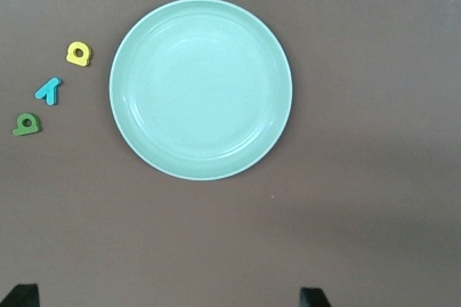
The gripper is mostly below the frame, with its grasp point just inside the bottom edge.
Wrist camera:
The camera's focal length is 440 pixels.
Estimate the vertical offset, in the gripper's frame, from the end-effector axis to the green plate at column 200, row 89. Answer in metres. up: 0.073
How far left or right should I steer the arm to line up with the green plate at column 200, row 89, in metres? right: 0.011
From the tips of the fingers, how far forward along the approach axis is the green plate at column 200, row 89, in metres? 0.345
